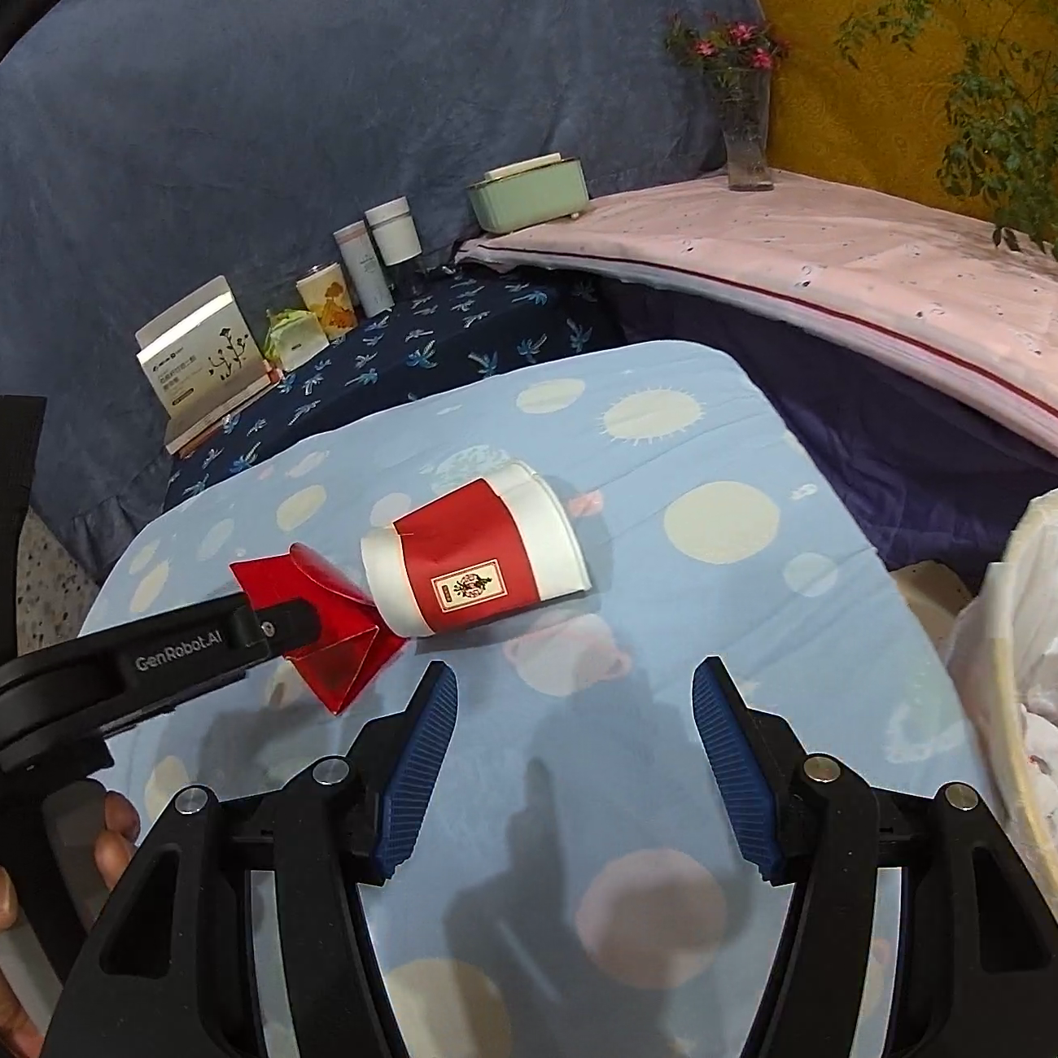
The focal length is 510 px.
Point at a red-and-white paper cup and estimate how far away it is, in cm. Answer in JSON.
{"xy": [491, 548], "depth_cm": 19.7}
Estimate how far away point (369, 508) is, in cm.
30.8
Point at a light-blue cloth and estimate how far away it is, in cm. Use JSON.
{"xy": [578, 880], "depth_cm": 13.8}
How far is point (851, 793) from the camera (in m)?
0.07
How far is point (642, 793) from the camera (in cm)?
15.5
